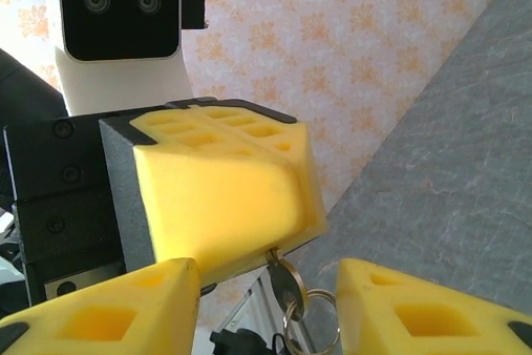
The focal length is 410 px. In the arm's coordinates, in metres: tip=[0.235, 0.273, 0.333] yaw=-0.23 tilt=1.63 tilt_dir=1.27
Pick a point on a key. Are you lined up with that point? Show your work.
Key: at (281, 279)
Where the gripper would land, going straight down: (266, 278)
Gap right in the image ≈ 0.000 m
Gap up in the image ≈ 0.005 m
Image right, in the arm's axes = (cos(yaw), sin(yaw)) = (cos(-0.23), sin(-0.23)) = (0.974, -0.228)
Image up, in the arm's axes = (-sin(yaw), cos(yaw)) = (0.228, 0.974)
Move = gap right * image right + gap up * image up = 0.000 * (0.974, -0.228) + 0.005 * (0.228, 0.974) = (0.001, 0.005) m
Target = tip + move = (0.235, 0.273) + (0.001, 0.005) = (0.236, 0.278) m
Length of the move = sqrt(0.001^2 + 0.005^2) = 0.005 m
Lined up (within 0.02 m)? 0.005 < 0.02, so yes
